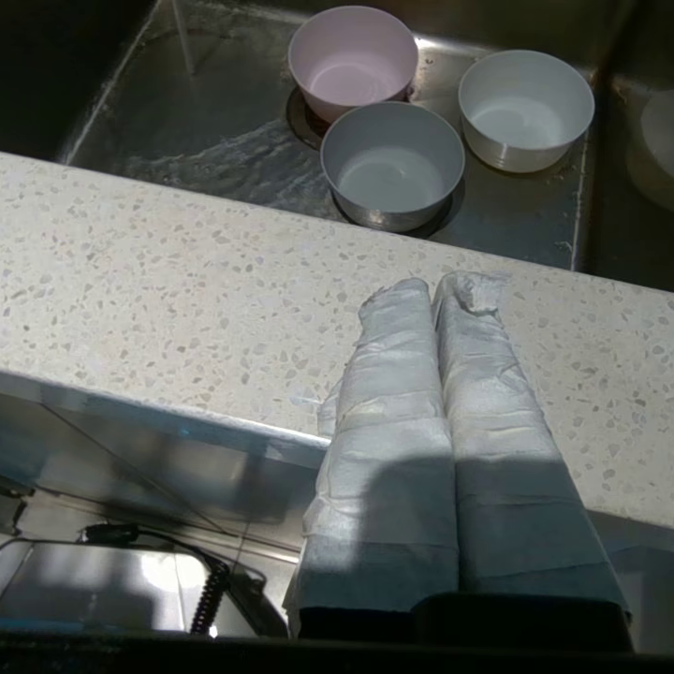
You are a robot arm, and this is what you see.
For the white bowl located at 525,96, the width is 119 millimeters.
